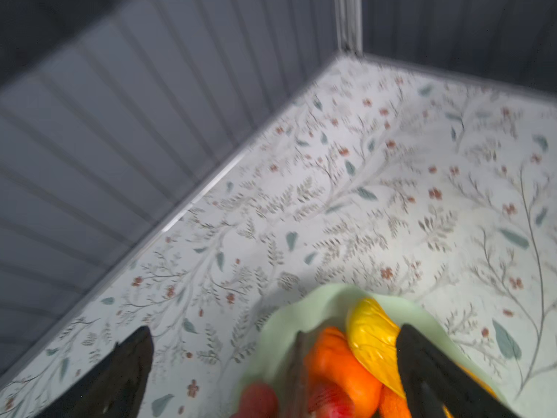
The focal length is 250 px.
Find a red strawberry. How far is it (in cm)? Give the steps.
Location: (330, 403)
Edges: (308, 400), (351, 400)
Apparent size = 351 - 308 = 43 px
True size: about 3.4 cm
Depth = focal length * true size / apparent size = 250 * 3.4 / 43 = 19.8 cm
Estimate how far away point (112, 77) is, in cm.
34.2
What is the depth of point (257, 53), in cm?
47.2
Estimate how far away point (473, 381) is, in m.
0.068
